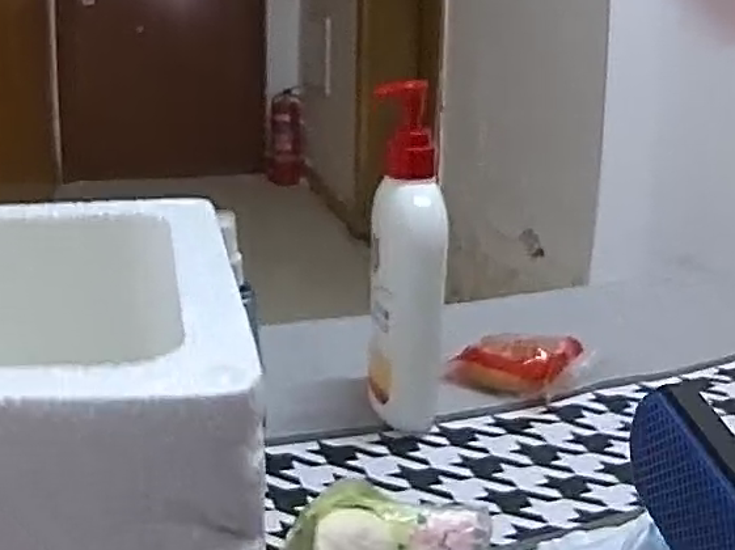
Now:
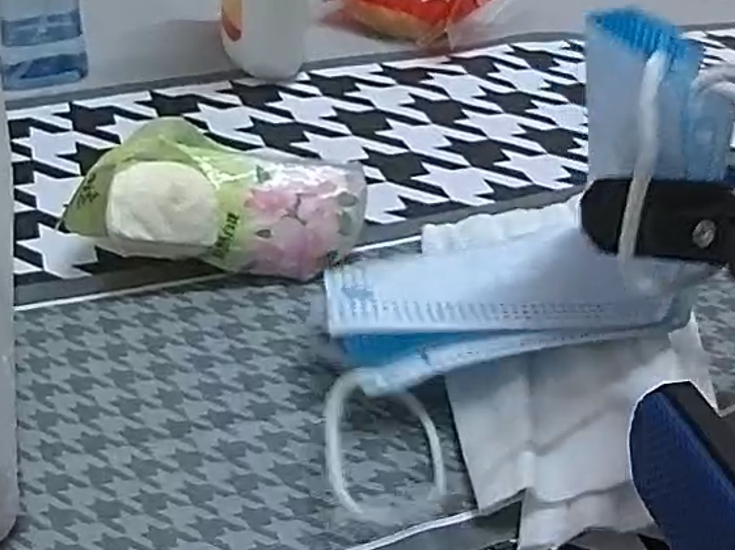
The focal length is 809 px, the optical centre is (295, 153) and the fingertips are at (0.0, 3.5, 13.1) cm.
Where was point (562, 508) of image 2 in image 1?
out of view
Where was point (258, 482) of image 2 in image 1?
out of view
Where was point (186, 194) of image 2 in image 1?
[371, 533]
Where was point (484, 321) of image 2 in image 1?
out of view
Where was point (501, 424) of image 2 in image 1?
out of view
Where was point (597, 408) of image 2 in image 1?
out of view
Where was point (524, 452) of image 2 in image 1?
out of view
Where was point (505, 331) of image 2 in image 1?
out of view
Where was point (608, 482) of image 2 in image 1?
out of view
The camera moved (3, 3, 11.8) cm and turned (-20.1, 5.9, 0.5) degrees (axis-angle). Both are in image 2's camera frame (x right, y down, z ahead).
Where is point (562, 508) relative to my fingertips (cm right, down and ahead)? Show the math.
In image 1: out of view, so can't triangulate
Estimated depth ≈ 16.7 cm
Right of the camera ≈ 6.2 cm
Down from the camera ≈ 8.2 cm
Offset = (right, down, depth) - fingertips = (6.2, 8.2, 16.7) - (0.0, 3.5, 13.1) = (6.2, 4.7, 3.6) cm
Between the fingers? no
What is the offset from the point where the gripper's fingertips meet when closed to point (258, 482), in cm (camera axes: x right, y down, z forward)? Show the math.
In image 1: out of view, so can't triangulate
Estimated depth ≈ 18.7 cm
Right of the camera ≈ -0.9 cm
Down from the camera ≈ 8.1 cm
Offset = (right, down, depth) - fingertips = (-0.9, 8.1, 18.7) - (0.0, 3.5, 13.1) = (-0.9, 4.6, 5.6) cm
Between the fingers? no
